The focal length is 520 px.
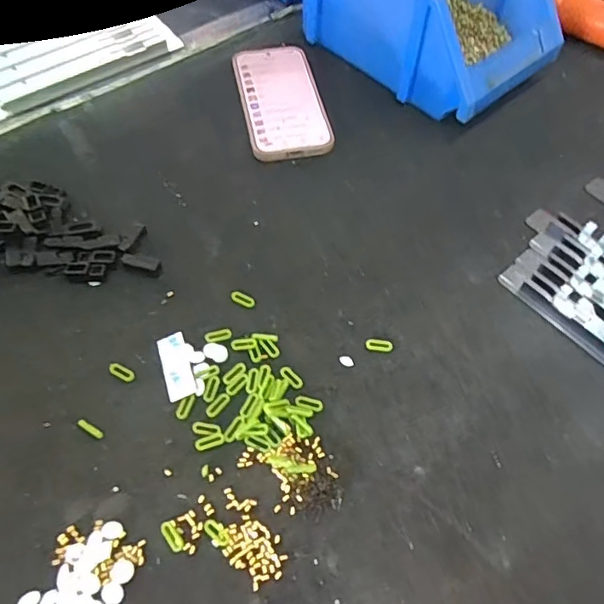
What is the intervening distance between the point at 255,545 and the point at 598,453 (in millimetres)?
233

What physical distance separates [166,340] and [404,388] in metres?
0.178

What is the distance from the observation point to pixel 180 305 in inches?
16.06

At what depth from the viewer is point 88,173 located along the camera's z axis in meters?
0.478

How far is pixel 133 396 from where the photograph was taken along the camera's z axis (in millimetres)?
369

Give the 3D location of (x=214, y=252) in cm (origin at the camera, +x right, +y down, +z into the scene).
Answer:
(-7.3, -4.2, 43.6)

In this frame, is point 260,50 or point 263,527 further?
point 260,50

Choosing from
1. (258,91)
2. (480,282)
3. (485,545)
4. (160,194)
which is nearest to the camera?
(485,545)

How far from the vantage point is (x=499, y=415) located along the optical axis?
360mm

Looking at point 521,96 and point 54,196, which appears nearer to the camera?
point 54,196

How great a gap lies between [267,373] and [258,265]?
3.80 inches

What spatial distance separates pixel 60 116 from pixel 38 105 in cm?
2.8

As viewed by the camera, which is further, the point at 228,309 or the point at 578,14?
the point at 578,14

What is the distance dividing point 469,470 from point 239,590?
0.161 metres

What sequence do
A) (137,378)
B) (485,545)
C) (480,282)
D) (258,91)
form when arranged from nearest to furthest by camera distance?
(485,545)
(137,378)
(480,282)
(258,91)

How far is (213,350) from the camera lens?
0.386 m

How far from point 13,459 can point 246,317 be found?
18.2cm

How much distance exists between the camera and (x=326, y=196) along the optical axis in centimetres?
45.8

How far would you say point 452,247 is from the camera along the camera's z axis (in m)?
0.436

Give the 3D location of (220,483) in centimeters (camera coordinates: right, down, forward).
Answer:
(-5.2, 11.7, 33.7)

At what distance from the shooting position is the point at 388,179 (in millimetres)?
476

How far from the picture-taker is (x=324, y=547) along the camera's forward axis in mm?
317

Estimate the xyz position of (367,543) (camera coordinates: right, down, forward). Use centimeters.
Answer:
(4.0, 14.7, 31.8)
